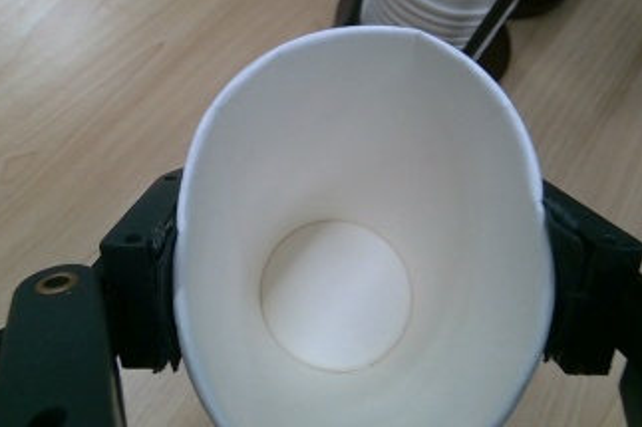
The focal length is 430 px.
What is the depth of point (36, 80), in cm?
23.1
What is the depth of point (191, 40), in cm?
25.1
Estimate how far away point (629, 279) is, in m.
0.07
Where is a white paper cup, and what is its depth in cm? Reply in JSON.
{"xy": [364, 283], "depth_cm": 14.3}
